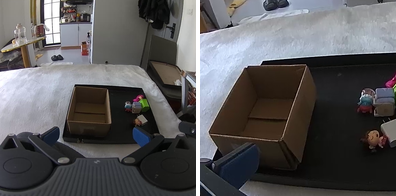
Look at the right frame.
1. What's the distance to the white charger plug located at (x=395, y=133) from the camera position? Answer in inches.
Around 16.3 inches.
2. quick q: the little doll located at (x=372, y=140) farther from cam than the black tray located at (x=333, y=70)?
No.
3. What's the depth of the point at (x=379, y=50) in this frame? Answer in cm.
Around 63.4 centimeters.
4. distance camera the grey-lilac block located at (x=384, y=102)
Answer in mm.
Around 444 millimeters.
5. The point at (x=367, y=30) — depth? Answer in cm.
Around 72.4 centimeters.
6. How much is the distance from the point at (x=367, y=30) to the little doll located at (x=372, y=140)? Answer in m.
Around 0.426 meters.
